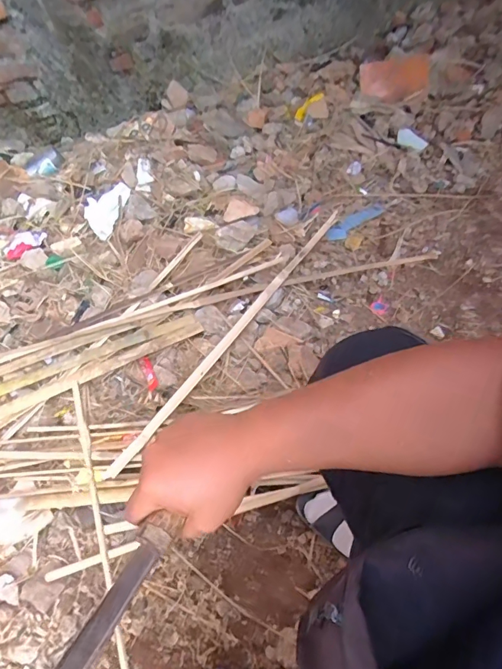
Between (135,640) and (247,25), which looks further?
(247,25)

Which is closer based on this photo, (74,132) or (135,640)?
(135,640)

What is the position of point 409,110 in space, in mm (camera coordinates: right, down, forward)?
(468, -663, 1289)

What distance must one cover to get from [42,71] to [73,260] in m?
0.615

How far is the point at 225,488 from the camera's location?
0.347 m

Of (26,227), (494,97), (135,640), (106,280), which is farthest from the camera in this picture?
(494,97)

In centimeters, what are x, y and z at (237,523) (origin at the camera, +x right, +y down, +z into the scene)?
(-2.4, 32.9, 75.7)

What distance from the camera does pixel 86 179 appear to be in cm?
122.5

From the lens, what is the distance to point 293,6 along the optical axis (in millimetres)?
1485

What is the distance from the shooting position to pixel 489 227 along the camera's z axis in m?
1.063

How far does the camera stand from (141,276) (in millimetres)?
1022

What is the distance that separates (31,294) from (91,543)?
0.585 metres

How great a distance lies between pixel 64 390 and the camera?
0.880 meters

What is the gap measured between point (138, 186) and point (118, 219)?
132 mm

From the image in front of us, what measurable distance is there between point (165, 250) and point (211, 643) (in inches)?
31.28

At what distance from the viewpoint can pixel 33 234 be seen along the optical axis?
1.093 m

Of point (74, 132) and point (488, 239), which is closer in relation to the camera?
point (488, 239)

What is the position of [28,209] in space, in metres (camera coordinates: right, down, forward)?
(-0.611, -0.344, 1.198)

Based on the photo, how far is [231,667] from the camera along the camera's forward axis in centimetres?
64.7

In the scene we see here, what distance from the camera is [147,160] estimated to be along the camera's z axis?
1232 millimetres

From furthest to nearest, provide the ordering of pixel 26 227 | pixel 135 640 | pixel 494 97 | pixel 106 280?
pixel 494 97
pixel 26 227
pixel 106 280
pixel 135 640

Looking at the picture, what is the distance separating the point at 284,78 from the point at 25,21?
781 mm

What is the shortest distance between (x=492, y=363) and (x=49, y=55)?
55.03 inches
